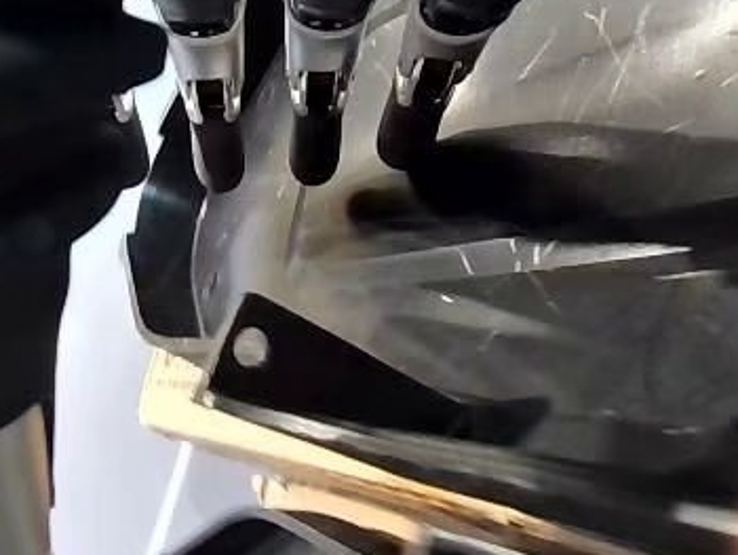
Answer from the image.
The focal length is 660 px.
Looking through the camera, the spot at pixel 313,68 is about 14.2 cm away.
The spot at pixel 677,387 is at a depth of 12.7 cm.
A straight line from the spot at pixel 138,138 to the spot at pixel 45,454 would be 3.7 cm long.
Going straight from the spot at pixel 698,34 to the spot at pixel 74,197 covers 12.5 cm.
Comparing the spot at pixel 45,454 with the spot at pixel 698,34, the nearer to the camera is the spot at pixel 45,454.
